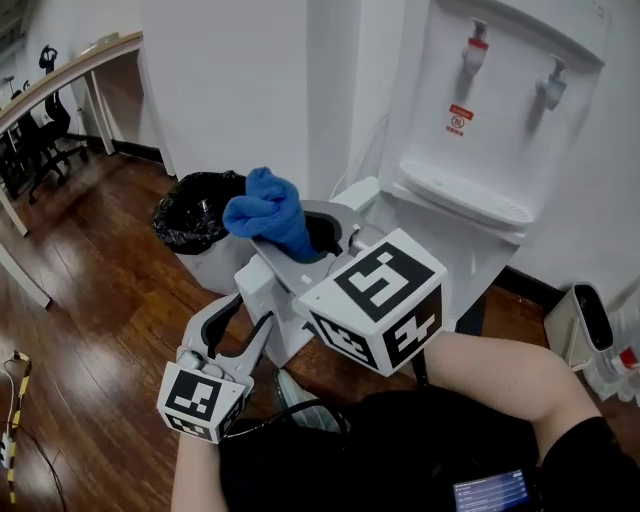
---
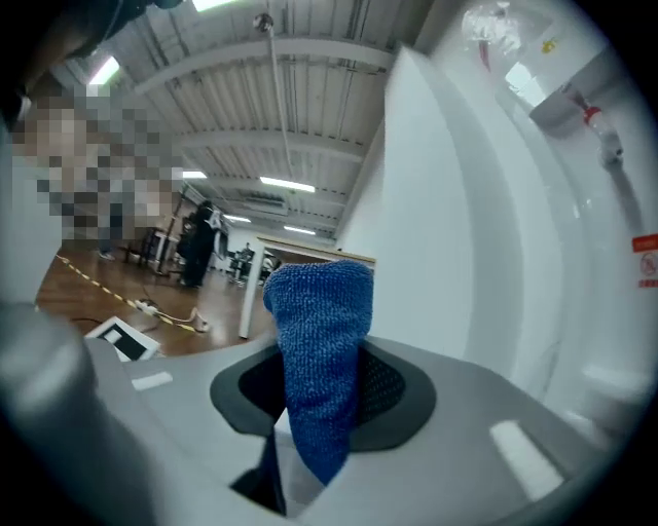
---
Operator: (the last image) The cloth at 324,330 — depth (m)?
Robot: 0.073 meters.
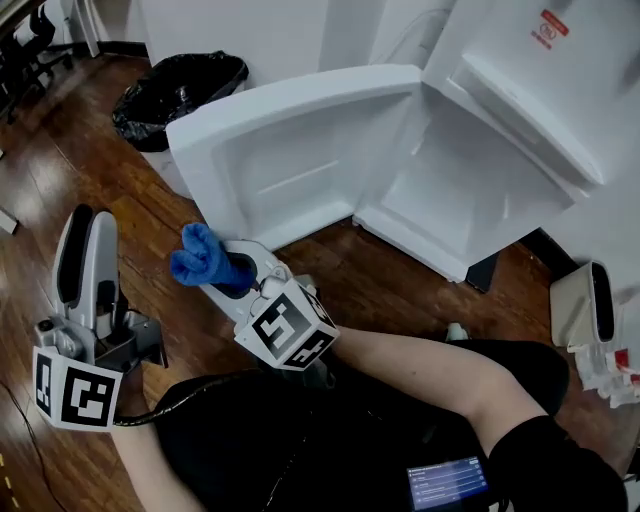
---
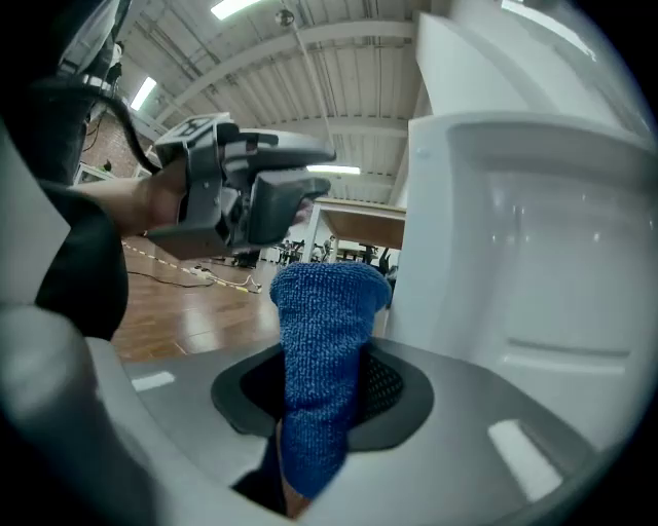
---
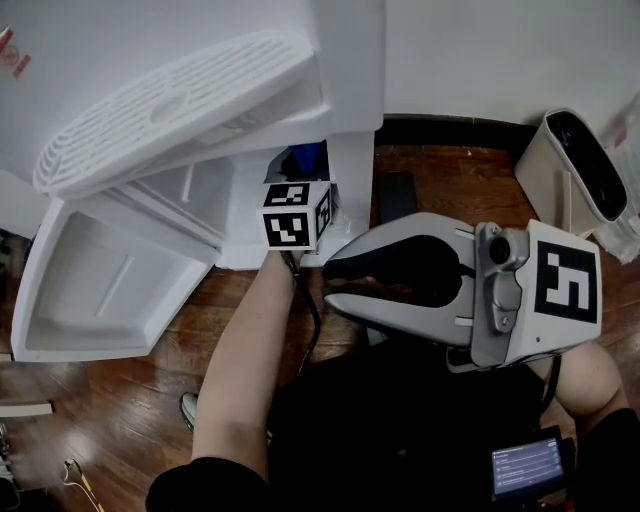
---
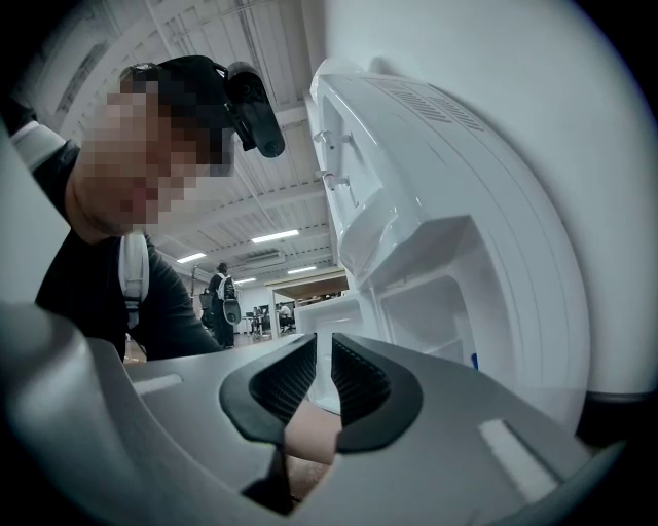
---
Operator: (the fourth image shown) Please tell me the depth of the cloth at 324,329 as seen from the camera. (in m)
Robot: 0.073 meters.
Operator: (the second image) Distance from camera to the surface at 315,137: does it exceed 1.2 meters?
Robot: Yes.
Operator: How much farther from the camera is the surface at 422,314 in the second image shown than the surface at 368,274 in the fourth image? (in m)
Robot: 0.248 meters.
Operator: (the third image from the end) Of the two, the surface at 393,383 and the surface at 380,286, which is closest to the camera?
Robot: The surface at 393,383.
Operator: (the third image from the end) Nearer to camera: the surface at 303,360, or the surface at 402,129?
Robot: The surface at 303,360.
